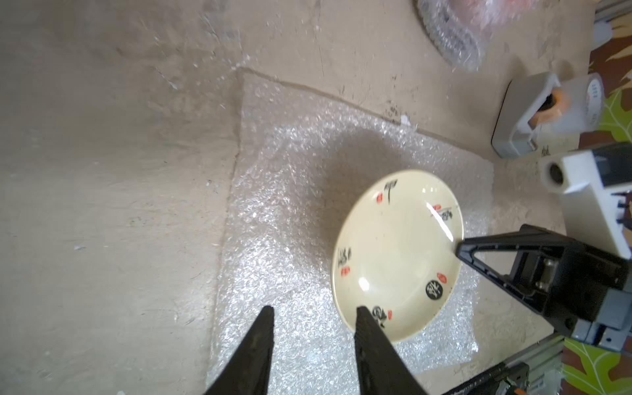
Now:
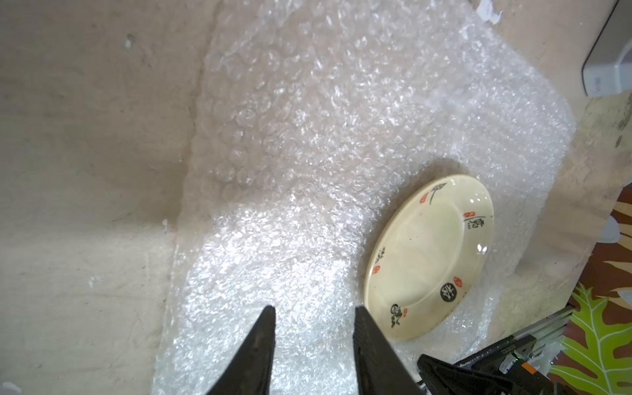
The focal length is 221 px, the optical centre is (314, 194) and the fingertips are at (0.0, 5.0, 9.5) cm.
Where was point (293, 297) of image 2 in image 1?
[295, 320]
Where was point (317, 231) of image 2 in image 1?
[307, 269]
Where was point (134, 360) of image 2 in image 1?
[193, 376]
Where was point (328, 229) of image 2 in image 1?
[314, 267]
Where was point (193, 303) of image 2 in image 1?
[229, 330]
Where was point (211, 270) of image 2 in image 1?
[239, 304]
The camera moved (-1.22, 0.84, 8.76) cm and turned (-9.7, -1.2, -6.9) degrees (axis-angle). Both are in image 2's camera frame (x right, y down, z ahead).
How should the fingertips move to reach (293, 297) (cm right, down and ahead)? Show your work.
Same point in image 1: (295, 320)
Lens distortion: small, but non-square pixels can throw off triangulation
Depth ≈ 16.5 cm
Right of the camera ≈ -1.6 cm
Down from the camera ≈ 7.2 cm
From the fingertips = (right, down, depth) - fingertips = (-1.6, 7.2, 16.5) - (0.0, 5.0, 9.5) = (-1.6, 2.2, 7.0) cm
Between the fingers? no
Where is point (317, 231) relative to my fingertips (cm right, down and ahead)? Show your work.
Same point in image 1: (307, 269)
Lens distortion: small, but non-square pixels can throw off triangulation
Depth ≈ 15.7 cm
Right of the camera ≈ 0.2 cm
Down from the camera ≈ 2.4 cm
From the fingertips = (right, down, depth) - fingertips = (0.2, 2.4, 15.7) - (0.0, 5.0, 9.5) = (0.2, -2.6, 6.2) cm
Between the fingers? no
